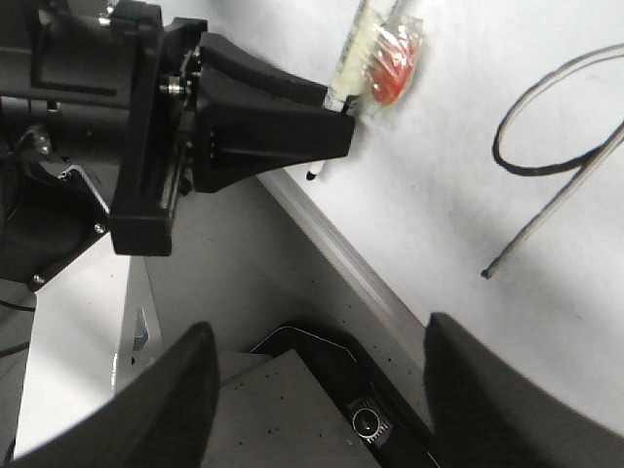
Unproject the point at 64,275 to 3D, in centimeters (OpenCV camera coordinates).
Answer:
(-23.1, 4.7, 44.2)

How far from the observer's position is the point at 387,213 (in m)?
0.25

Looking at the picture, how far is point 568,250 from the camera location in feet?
0.61

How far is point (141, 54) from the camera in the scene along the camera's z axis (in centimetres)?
18.4

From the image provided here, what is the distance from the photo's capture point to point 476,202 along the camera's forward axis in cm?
20.8

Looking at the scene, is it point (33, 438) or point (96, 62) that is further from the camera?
point (33, 438)

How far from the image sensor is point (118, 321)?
442 mm

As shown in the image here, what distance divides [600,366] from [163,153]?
0.623 ft

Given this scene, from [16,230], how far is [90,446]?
35.8 centimetres

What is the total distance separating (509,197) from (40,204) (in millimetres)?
348

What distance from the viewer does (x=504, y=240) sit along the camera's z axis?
0.20 m

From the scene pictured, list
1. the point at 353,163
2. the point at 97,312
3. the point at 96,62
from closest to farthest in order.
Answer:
the point at 96,62
the point at 353,163
the point at 97,312

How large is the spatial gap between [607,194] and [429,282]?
3.69 inches

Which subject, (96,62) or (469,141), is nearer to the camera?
(96,62)

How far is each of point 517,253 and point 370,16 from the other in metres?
0.12

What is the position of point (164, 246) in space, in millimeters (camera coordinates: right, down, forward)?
(-55, 8, 172)

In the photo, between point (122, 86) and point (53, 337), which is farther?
point (53, 337)

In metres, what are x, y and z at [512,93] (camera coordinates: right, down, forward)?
(0.075, -0.050, 0.183)

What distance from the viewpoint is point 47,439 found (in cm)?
46.7

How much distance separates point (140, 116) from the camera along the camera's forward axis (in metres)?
0.17

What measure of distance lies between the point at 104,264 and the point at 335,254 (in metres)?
0.26

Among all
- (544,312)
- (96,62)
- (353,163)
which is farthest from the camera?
(353,163)

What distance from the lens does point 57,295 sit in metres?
0.45
